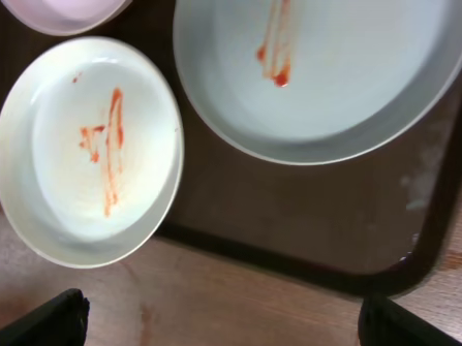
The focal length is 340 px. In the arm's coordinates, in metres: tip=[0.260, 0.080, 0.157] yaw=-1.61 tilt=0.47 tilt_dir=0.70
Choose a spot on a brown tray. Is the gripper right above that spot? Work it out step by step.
Brown tray: pixel (308, 232)
Spot straight below the gripper: (293, 212)
Offset right in the picture ≈ 0.012 m
Offset up in the picture ≈ -0.015 m
Picture right, in the arm's axes = (cos(yaw), sin(yaw)) = (cos(-1.61), sin(-1.61)) = (-0.039, -0.999)
Picture up, in the arm's axes = (-sin(yaw), cos(yaw)) = (0.999, -0.039)
Move = offset right × picture right + offset up × picture up = 0.012 × (-0.039, -0.999) + (-0.015) × (0.999, -0.039) = (-0.015, -0.011) m
Target = tip + move = (0.260, 0.080) + (-0.015, -0.011) = (0.245, 0.069) m
Distance to move = √((-0.015)² + (-0.011)²) = 0.019 m
Lined up (within 0.02 m)? 0.019 < 0.02, so yes
